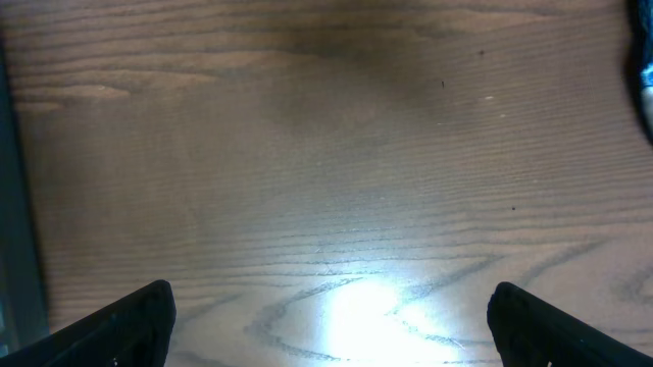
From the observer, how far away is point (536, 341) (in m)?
0.075

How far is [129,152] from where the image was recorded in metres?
0.279

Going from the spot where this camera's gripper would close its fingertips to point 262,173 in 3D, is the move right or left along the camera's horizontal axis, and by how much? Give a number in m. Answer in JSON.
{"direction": "left", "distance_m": 0.054}

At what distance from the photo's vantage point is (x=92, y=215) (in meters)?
0.285

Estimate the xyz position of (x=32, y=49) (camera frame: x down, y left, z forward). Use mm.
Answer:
(-114, 251, 277)

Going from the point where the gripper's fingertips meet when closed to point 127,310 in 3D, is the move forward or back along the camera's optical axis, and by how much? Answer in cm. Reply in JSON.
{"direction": "back", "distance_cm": 1.7}

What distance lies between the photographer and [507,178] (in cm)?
26.5

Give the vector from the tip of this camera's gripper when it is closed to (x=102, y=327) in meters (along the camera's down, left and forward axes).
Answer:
(-0.003, 0.047, -0.025)

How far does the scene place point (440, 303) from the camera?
27.5cm

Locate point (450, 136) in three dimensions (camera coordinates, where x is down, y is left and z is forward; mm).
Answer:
(-39, -97, 266)

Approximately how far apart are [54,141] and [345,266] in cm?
27.1

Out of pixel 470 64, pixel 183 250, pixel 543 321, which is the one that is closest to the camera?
pixel 543 321

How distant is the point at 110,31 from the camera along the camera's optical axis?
273 mm

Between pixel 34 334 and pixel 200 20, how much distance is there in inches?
11.86

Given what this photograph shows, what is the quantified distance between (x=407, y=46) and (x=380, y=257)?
0.172 metres

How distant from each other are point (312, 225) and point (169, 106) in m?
0.155

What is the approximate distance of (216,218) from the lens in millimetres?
280

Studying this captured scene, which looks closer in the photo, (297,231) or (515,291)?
(515,291)

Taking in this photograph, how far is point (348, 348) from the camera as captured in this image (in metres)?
0.282

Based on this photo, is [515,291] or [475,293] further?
[475,293]

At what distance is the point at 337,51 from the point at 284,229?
5.98 inches

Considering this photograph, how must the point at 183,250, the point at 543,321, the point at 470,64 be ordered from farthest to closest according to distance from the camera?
the point at 183,250 → the point at 470,64 → the point at 543,321

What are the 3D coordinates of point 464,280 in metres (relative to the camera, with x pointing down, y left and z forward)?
(0.080, -0.112, 0.273)

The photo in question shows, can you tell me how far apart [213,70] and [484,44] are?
21.8 centimetres

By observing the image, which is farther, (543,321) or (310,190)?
(310,190)

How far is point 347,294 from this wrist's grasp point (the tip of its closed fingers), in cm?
19.3

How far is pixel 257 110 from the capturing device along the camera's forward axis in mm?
272
